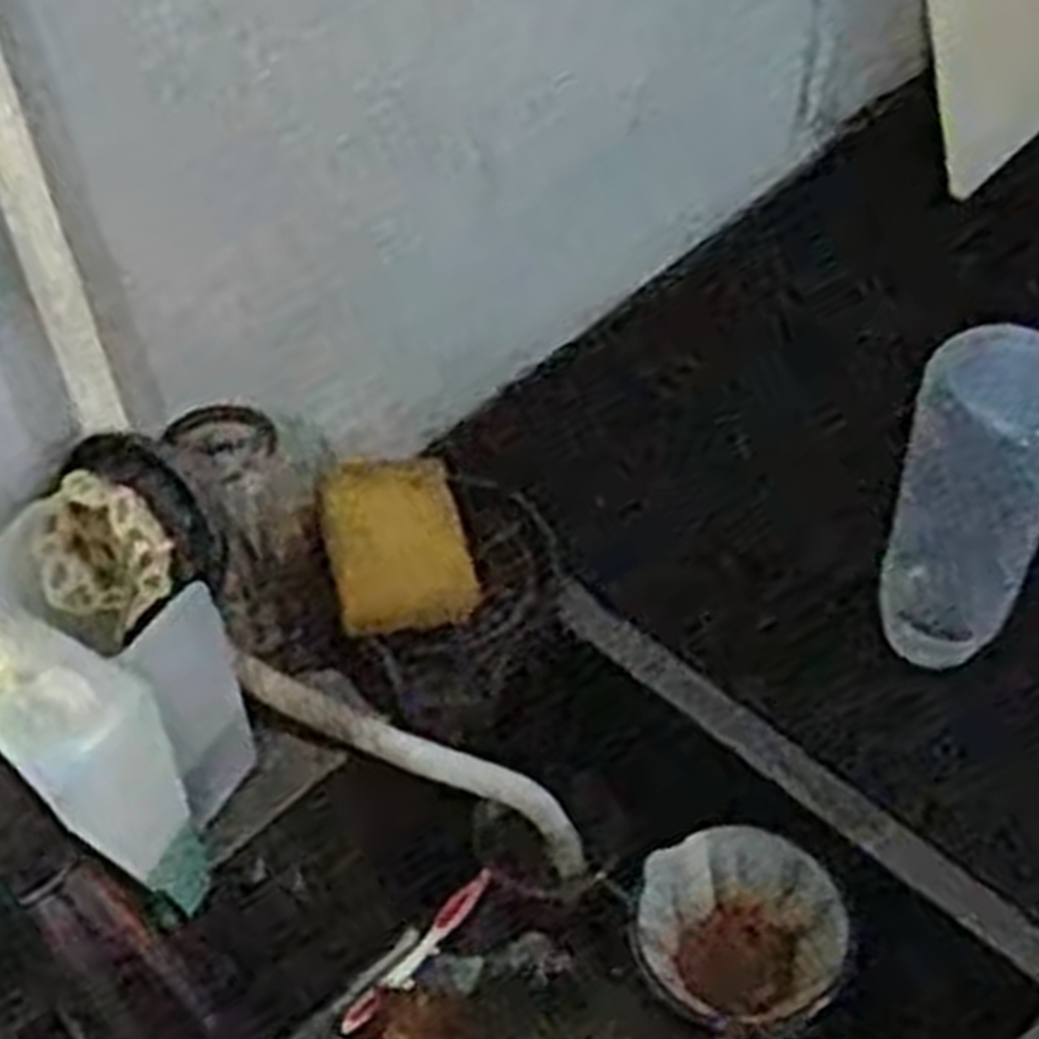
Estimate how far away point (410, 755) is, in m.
0.914
